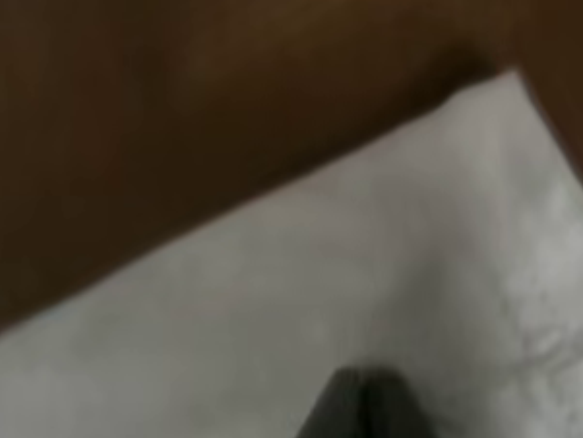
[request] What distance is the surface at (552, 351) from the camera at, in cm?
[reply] Estimated at 8.9 cm.
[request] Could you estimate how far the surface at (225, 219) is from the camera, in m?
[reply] 0.105 m from the camera.
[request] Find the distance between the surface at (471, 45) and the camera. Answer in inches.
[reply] Maybe 3.5 in.
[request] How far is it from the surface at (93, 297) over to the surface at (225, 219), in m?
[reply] That's roughly 0.028 m.
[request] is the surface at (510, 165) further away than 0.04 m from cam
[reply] yes
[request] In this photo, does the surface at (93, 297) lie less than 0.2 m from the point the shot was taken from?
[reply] yes
